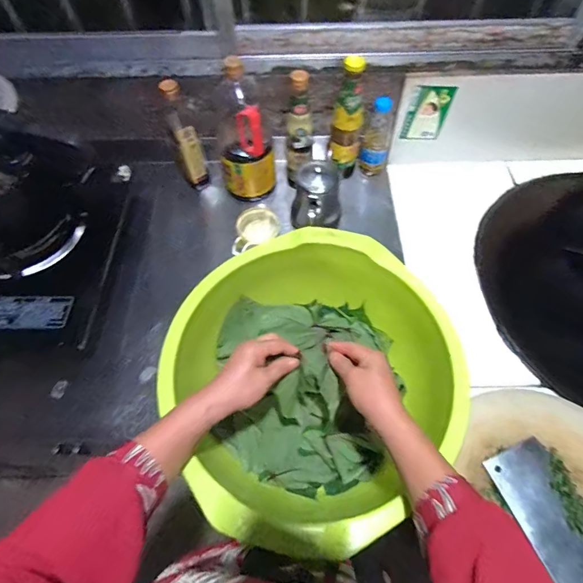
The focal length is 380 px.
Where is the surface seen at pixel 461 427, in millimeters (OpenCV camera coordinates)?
(201, 161, 445)

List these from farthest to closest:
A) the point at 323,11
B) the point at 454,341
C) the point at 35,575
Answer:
the point at 323,11 → the point at 454,341 → the point at 35,575

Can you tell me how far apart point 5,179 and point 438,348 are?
683mm

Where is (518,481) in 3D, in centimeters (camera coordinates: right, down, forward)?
(33.4, 28.0, 55.3)

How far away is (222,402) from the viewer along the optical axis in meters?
0.42

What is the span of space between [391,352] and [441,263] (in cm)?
27.1

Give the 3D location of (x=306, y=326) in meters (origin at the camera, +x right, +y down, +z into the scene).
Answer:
(0.027, 0.060, 0.661)

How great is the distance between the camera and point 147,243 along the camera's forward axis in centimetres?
95.1

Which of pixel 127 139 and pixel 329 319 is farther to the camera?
pixel 127 139

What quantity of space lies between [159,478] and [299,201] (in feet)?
1.82

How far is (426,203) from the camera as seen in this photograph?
34.93 inches

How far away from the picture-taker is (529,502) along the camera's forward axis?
0.54 m

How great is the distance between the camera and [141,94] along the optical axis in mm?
793

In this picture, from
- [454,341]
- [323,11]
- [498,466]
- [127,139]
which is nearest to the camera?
[454,341]

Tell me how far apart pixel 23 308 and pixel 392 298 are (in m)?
0.63

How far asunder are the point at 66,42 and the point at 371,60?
60.7 cm

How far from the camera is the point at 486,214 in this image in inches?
33.18

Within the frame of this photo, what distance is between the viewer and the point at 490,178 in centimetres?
90.4

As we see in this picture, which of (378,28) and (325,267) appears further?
(378,28)

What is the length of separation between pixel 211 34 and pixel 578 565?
3.417 ft

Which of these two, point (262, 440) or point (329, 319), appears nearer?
point (262, 440)

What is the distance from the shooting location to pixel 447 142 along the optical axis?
35.48 inches

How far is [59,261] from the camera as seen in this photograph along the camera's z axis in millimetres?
721
